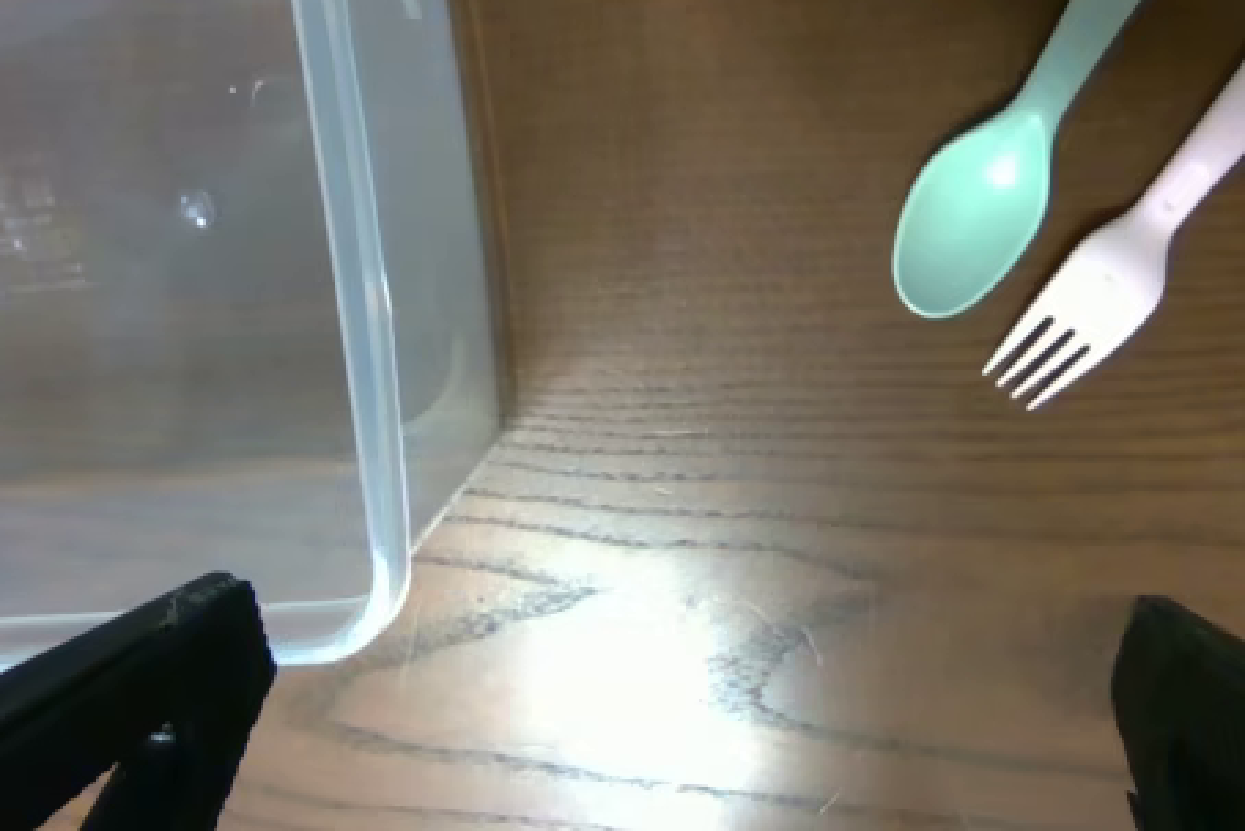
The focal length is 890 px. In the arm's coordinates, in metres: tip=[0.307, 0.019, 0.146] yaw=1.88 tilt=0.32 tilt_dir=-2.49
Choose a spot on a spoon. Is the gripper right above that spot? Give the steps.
Spoon: at (974, 204)
Where the gripper would land: (741, 387)
Offset right in the image ≈ 0.059 m
Offset up in the image ≈ 0.051 m
Image right, in the arm's axes = (cos(yaw), sin(yaw)) = (cos(1.88), sin(1.88)) = (-0.304, 0.953)
Image up, in the arm's axes = (-sin(yaw), cos(yaw)) = (-0.953, -0.304)
Move = offset right × image right + offset up × image up = 0.059 × (-0.304, 0.953) + 0.051 × (-0.953, -0.304) = (-0.067, 0.041) m
Target = tip + move = (0.307, 0.019) + (-0.067, 0.041) = (0.240, 0.060) m
Length of the move = √((-0.067)² + 0.041²) = 0.079 m
Lined up (within 0.02 m)? 0.079 ≥ 0.02, so no
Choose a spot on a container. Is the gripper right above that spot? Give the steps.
Container: at (152, 360)
Where the gripper would land: (741, 387)
Offset right in the image ≈ -0.180 m
Offset up in the image ≈ 0.003 m
Image right, in the arm's axes = (cos(yaw), sin(yaw)) = (cos(1.88), sin(1.88)) = (-0.304, 0.953)
Image up, in the arm's axes = (-sin(yaw), cos(yaw)) = (-0.953, -0.304)
Move = offset right × image right + offset up × image up = -0.180 × (-0.304, 0.953) + 0.003 × (-0.953, -0.304) = (0.052, -0.172) m
Target = tip + move = (0.307, 0.019) + (0.052, -0.172) = (0.359, -0.153) m
Length of the move = √(0.052² + (-0.172)²) = 0.180 m
Lined up (within 0.02 m)? 0.180 ≥ 0.02, so no
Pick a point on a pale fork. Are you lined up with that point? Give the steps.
Pale fork: at (1098, 300)
Where the gripper would land: (741, 387)
Offset right in the image ≈ 0.092 m
Offset up in the image ≈ 0.027 m
Image right, in the arm's axes = (cos(yaw), sin(yaw)) = (cos(1.88), sin(1.88)) = (-0.304, 0.953)
Image up, in the arm's axes = (-sin(yaw), cos(yaw)) = (-0.953, -0.304)
Move = offset right × image right + offset up × image up = 0.092 × (-0.304, 0.953) + 0.027 × (-0.953, -0.304) = (-0.054, 0.079) m
Target = tip + move = (0.307, 0.019) + (-0.054, 0.079) = (0.253, 0.098) m
Length of the move = √((-0.054)² + 0.079²) = 0.096 m
Lined up (within 0.02 m)? 0.096 ≥ 0.02, so no
